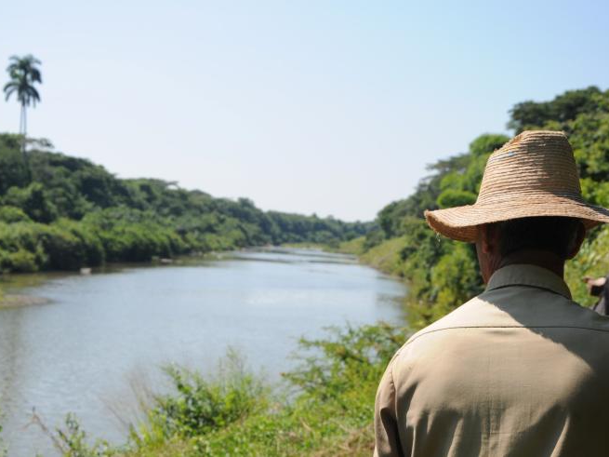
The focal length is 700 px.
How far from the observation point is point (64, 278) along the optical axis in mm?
35303

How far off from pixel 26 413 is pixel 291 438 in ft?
22.9

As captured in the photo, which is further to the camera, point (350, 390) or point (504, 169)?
point (350, 390)

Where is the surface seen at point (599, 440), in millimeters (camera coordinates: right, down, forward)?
(538, 387, 1277)

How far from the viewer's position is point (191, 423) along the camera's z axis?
8.04m

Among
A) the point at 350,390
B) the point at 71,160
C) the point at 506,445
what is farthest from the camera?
the point at 71,160

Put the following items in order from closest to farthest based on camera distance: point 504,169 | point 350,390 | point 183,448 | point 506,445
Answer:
point 506,445 → point 504,169 → point 183,448 → point 350,390

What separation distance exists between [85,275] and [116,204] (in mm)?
37822

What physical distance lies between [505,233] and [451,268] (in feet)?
69.6

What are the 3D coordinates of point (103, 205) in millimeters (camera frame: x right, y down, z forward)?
(-20938, -2421, 72626)

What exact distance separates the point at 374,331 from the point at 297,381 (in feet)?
3.95

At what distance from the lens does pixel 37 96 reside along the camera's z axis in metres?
56.2

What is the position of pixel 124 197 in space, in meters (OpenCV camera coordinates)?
(-20.55, -3.49, 79.38)

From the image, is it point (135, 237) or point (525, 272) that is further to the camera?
point (135, 237)

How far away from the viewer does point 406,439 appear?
4.70ft

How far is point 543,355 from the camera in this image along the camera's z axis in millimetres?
1315

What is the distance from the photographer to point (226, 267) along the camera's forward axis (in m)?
53.4

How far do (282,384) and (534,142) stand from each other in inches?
349

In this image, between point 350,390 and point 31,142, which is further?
point 31,142

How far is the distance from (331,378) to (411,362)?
7.90 m

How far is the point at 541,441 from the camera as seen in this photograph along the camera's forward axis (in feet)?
4.22

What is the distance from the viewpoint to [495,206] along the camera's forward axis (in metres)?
1.58

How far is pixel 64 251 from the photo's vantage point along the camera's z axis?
40.4 m
